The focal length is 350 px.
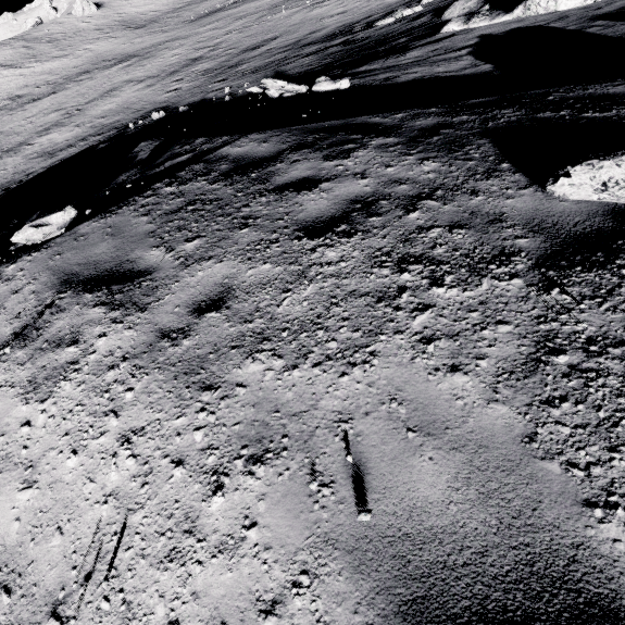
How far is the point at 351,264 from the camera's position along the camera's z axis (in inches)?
120

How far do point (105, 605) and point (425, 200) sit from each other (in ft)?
12.7

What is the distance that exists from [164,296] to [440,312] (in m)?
2.45

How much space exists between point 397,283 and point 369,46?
20.9 metres

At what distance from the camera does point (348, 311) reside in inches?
107

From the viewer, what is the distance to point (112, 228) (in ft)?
14.3

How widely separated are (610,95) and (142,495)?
25.1 ft

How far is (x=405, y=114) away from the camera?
18.4 ft

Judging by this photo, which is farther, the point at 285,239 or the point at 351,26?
the point at 351,26

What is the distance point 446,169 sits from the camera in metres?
3.85

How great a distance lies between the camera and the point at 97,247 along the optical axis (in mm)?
4108

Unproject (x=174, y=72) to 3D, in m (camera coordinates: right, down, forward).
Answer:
(-12.64, -22.08, 31.27)

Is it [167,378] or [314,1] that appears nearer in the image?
[167,378]

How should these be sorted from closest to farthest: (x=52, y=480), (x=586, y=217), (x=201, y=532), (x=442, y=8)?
1. (x=201, y=532)
2. (x=52, y=480)
3. (x=586, y=217)
4. (x=442, y=8)

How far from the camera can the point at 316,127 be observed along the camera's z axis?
18.6 ft

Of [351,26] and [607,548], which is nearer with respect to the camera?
[607,548]

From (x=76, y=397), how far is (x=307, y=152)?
13.2ft

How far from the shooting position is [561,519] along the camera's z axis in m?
1.66

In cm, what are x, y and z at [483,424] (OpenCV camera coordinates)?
(98, 64, 200)

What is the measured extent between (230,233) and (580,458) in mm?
3411

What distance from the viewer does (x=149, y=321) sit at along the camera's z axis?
3106mm

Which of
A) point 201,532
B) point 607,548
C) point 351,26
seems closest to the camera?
point 607,548

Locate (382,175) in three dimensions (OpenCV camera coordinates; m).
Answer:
(0.82, -1.62, 4.02)
